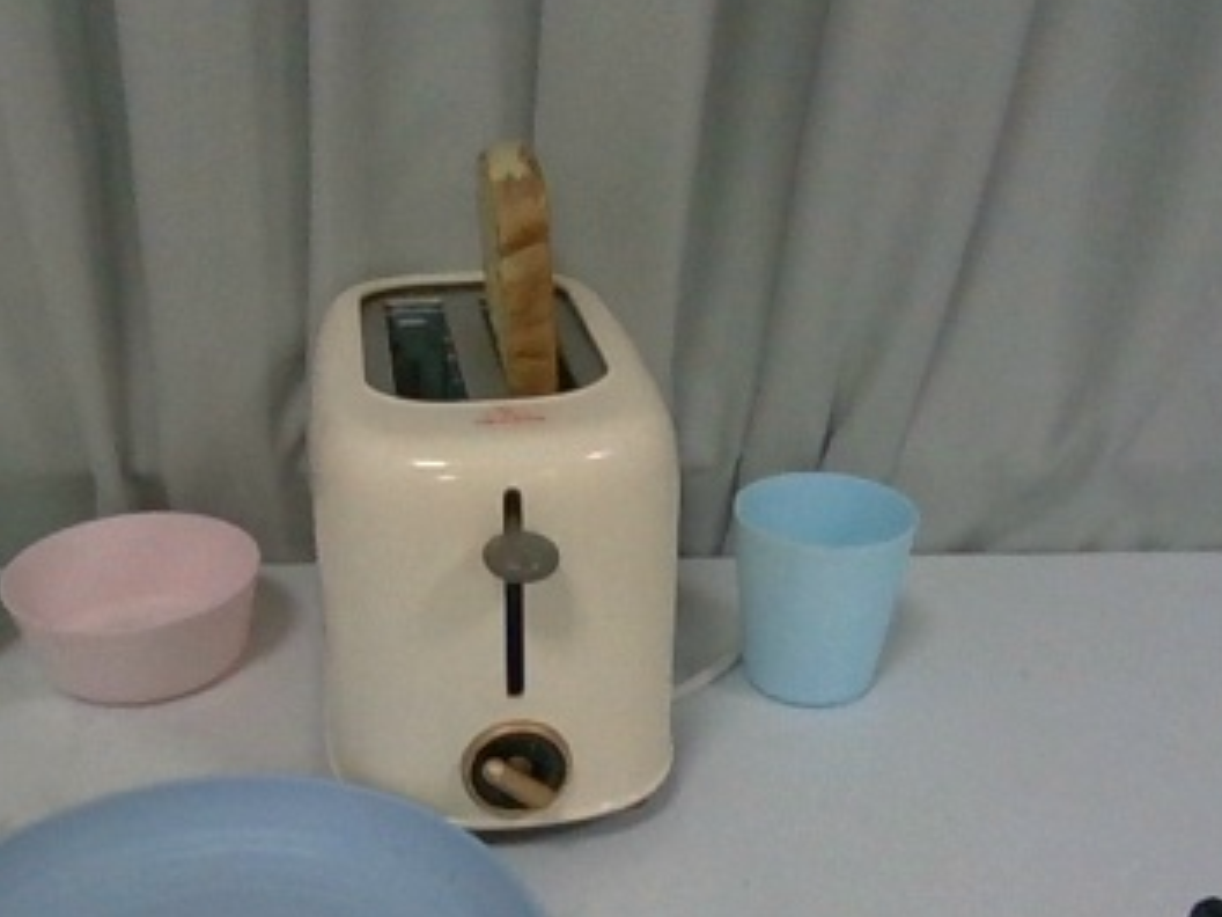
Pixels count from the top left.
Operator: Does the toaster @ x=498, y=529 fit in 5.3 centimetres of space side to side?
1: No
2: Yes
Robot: 1
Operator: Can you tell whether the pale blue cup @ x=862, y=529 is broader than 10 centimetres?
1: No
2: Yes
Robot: 1
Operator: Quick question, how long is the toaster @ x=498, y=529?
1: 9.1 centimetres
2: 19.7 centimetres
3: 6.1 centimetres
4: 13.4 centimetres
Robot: 2
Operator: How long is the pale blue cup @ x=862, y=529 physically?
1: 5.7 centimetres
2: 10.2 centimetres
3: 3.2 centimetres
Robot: 2
